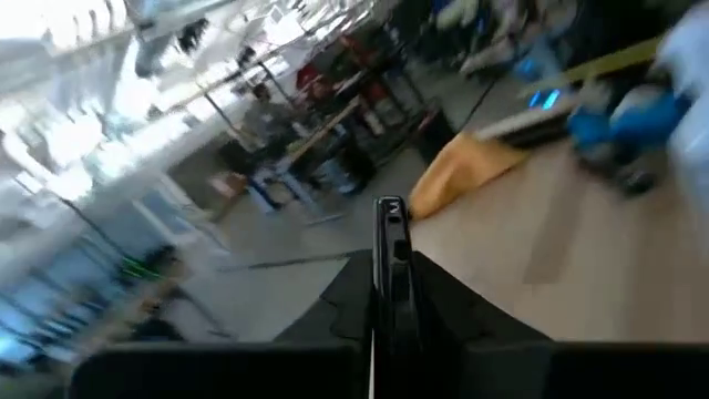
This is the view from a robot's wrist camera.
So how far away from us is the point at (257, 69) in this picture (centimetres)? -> Approximately 462.4 centimetres.
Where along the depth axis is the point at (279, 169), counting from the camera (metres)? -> Roughly 3.816 metres.
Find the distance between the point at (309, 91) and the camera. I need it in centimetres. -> That's 471.7 centimetres.
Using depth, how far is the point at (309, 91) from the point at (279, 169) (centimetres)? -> ~144.0 centimetres
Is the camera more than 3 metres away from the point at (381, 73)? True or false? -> True
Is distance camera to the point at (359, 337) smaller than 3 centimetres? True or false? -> False
